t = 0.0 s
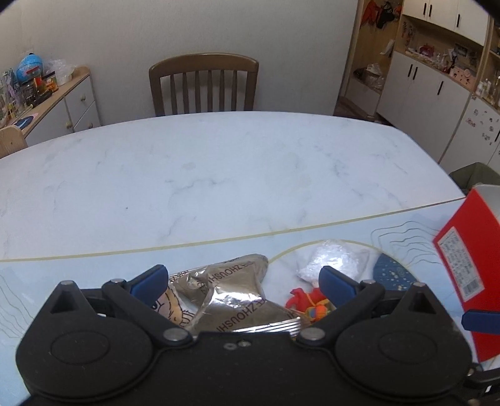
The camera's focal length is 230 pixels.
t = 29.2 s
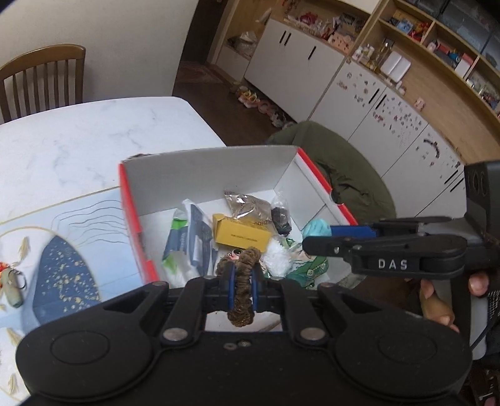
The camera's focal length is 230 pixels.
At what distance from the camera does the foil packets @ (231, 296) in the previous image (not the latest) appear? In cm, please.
15.1 centimeters
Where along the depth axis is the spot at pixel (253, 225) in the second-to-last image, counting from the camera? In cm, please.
25.8 centimeters
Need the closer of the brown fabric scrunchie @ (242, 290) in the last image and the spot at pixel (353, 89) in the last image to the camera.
The brown fabric scrunchie @ (242, 290) in the last image
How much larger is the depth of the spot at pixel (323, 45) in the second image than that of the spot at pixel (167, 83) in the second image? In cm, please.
35.1 centimeters
